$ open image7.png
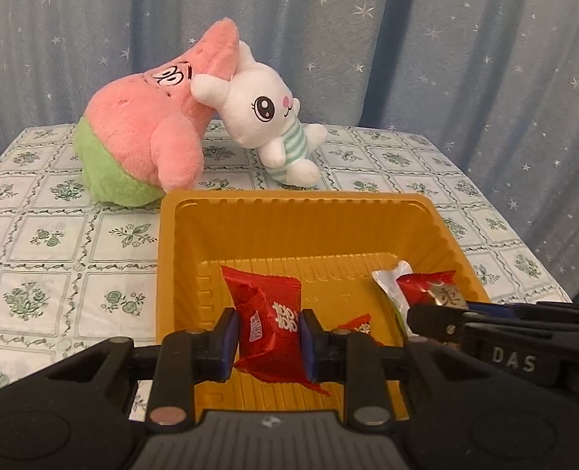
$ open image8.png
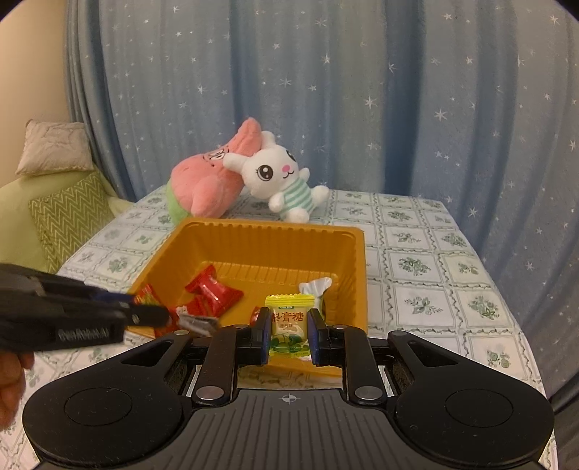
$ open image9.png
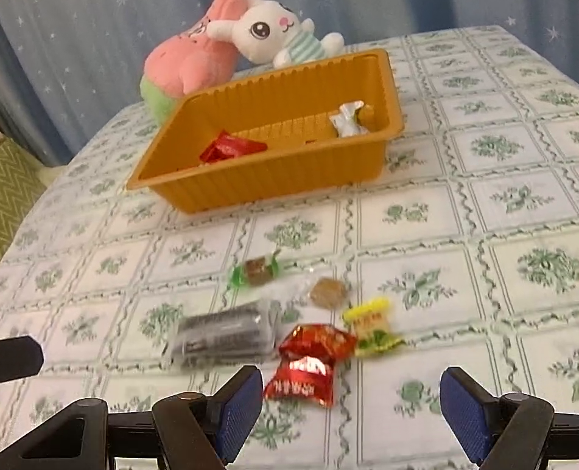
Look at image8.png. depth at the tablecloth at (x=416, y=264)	0.407 m
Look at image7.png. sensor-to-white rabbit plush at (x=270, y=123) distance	0.380 m
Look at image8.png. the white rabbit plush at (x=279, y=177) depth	0.468 m
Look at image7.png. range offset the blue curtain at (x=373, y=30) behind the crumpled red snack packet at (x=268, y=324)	0.366 m
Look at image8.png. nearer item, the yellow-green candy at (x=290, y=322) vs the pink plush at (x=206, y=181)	the yellow-green candy
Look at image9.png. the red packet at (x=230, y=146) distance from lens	0.506 m
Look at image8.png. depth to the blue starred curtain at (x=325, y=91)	0.632 m
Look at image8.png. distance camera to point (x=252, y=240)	0.394 m
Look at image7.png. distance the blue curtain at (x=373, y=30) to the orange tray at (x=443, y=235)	0.388 m
